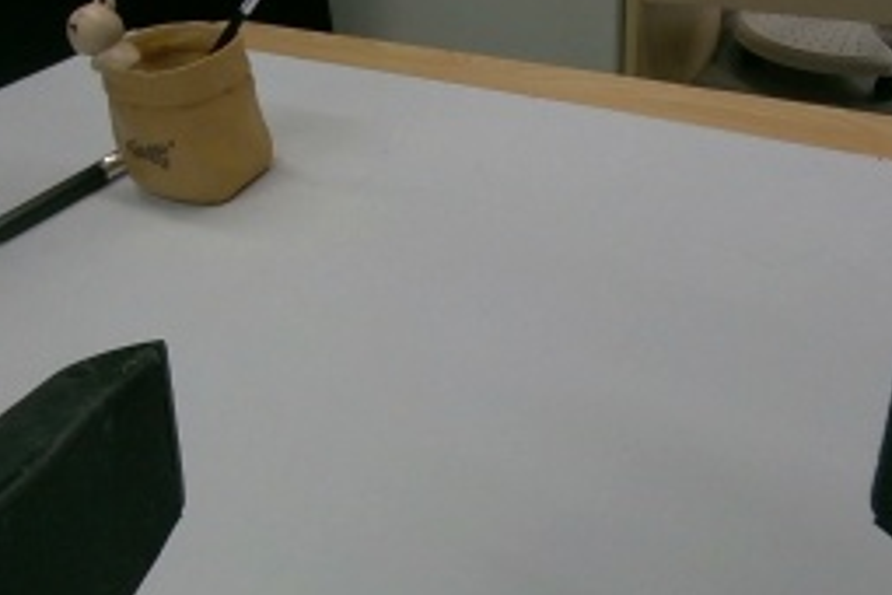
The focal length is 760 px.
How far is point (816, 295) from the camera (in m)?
0.31
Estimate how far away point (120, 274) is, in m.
0.37
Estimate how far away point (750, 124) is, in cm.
46.8
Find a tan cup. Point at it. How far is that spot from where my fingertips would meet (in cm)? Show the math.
Where the fingertips would meet: pixel (517, 364), depth ≈ 11.2 cm
Tan cup: pixel (194, 138), depth ≈ 39.1 cm
Ahead = object depth - fingertip depth = 39.1 - 11.2 = 27.9 cm
Right of the fingertips ≈ -14.5 cm
Down from the fingertips ≈ -10.0 cm
Straight-line distance = sqrt(ahead^2 + right^2 + down^2) = sqrt(27.9^2 + (-14.5)^2 + (-10.0)^2) = 33.0 cm
